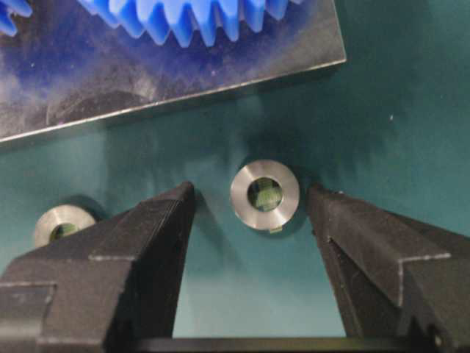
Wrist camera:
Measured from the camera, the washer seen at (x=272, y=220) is seventeen centimetres away.
